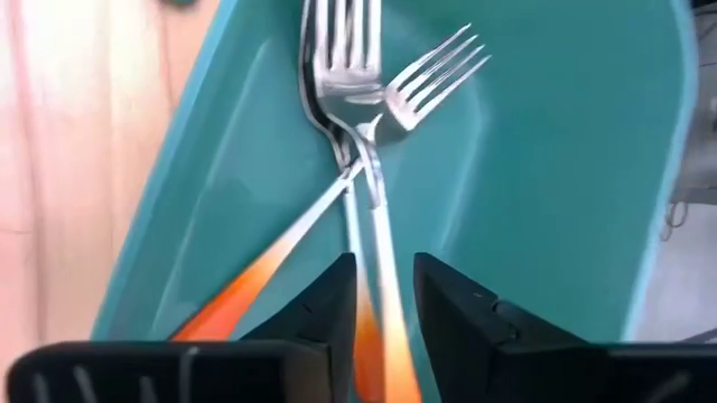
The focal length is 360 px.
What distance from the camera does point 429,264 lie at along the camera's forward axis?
0.319 ft

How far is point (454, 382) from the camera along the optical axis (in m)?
0.078

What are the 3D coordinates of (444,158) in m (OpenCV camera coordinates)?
(0.042, -0.022, 0.173)

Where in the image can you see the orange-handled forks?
[384, 237]

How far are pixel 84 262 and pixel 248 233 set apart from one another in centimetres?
5.1

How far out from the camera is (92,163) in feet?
0.372

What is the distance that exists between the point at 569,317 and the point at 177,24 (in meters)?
0.170

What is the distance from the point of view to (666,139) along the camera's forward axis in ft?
0.403

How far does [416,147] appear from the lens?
0.166 meters

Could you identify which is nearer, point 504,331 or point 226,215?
point 504,331

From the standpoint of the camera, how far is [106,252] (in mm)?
117

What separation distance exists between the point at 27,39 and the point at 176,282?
0.084 meters

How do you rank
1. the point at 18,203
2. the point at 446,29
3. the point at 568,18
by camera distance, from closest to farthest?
the point at 18,203
the point at 568,18
the point at 446,29

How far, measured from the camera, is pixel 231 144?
0.429 ft

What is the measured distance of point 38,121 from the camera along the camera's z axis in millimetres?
107

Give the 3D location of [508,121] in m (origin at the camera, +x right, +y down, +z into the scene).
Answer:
(0.071, -0.039, 0.169)

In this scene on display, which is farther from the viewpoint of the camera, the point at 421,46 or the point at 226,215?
the point at 421,46

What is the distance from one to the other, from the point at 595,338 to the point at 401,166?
0.096 meters
